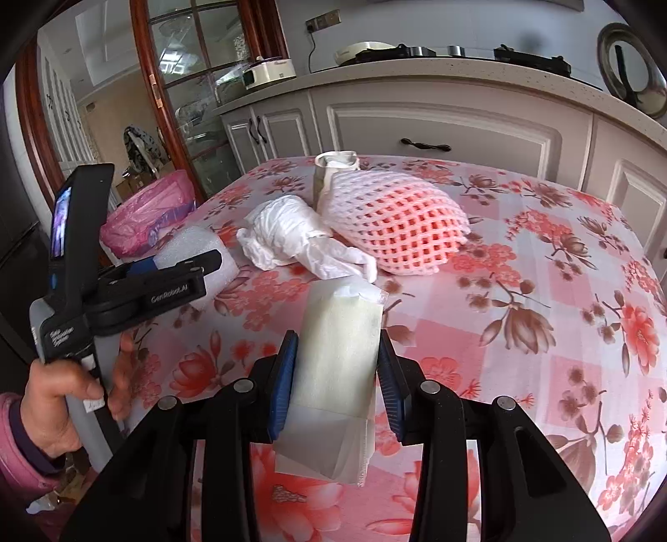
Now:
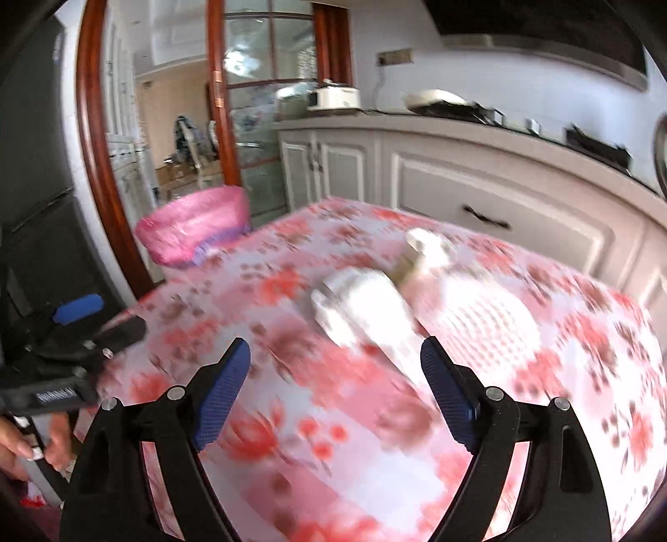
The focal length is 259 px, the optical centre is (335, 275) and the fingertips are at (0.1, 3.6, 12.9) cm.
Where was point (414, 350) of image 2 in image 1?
[326, 252]
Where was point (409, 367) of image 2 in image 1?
[329, 273]
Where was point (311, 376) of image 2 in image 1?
[244, 305]
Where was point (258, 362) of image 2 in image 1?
[200, 305]
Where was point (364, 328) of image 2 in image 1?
[281, 246]
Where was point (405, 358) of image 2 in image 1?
[323, 265]
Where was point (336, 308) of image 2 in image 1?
[254, 235]
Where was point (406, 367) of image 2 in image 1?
[327, 275]
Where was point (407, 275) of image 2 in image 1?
[319, 192]
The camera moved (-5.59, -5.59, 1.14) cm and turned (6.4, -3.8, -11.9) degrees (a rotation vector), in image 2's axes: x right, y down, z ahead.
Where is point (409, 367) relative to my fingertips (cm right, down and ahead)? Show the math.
Same point in image 1: (329, 273)
Lens distortion: too large to triangulate
Depth ≈ 19.5 cm
Right of the camera ≈ 6.0 cm
Down from the camera ≈ 7.4 cm
From the fingertips = (right, down, depth) − fingertips = (6.0, 7.4, 19.5) − (0.1, 3.6, 12.9) = (5.9, 3.8, 6.6) cm
Between the fingers? no
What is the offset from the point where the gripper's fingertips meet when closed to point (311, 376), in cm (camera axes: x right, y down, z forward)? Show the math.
Same point in image 1: (244, 305)
Lens distortion: too large to triangulate
Depth ≈ 22.5 cm
Right of the camera ≈ -2.2 cm
Down from the camera ≈ 9.3 cm
From the fingertips = (right, down, depth) − fingertips = (-2.2, 9.3, 22.5) − (0.1, 3.6, 12.9) = (-2.3, 5.7, 9.6) cm
Between the fingers? no
